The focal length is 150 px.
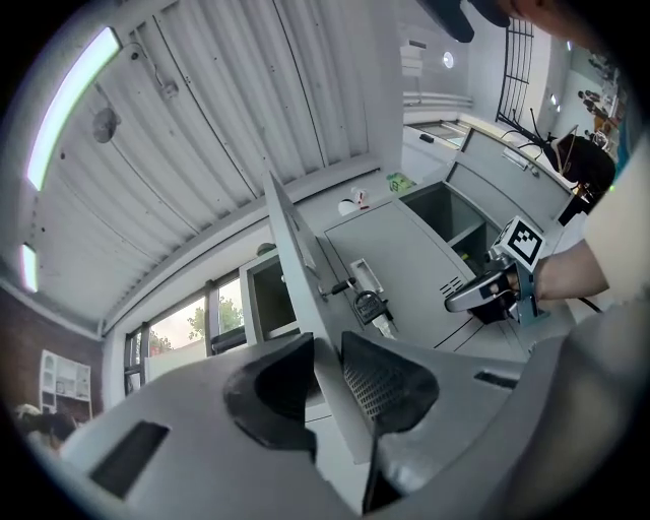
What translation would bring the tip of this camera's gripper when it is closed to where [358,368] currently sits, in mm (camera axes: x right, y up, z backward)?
(13, -19, 24)

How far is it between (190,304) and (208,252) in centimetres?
76.4

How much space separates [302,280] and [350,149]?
5.386ft

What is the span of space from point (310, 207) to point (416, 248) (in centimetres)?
106.7

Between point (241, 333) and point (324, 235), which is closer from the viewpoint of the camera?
point (324, 235)

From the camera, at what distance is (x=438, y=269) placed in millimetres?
342

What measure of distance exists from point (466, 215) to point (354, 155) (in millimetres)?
1284

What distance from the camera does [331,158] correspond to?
4.418 feet

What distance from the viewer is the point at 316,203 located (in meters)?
1.301

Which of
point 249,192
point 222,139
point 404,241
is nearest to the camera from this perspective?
point 404,241

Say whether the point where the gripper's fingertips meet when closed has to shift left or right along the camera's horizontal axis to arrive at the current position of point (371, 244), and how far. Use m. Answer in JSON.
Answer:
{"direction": "right", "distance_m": 0.120}

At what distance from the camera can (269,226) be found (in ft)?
4.218

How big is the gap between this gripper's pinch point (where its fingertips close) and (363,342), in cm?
2.9

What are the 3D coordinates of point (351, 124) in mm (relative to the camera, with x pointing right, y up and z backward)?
(233, 1208, -1128)

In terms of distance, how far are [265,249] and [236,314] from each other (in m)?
1.033

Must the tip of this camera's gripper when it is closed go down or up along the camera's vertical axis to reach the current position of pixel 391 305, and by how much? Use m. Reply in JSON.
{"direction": "down", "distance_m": 0.057}

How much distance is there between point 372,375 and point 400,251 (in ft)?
1.233

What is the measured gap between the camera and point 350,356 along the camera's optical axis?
0.095 meters

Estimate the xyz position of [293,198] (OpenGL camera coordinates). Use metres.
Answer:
(-0.295, 0.524, -1.302)

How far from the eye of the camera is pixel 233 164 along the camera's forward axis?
102.8 cm

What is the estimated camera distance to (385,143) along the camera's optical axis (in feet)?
3.706

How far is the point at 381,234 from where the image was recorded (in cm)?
43.6

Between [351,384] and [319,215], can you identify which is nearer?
[351,384]

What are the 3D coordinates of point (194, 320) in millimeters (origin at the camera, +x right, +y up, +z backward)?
(-1441, -693, -1307)

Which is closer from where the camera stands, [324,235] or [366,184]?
[324,235]

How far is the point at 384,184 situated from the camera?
4.124 ft

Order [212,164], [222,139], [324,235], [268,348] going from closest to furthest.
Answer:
[268,348], [324,235], [222,139], [212,164]
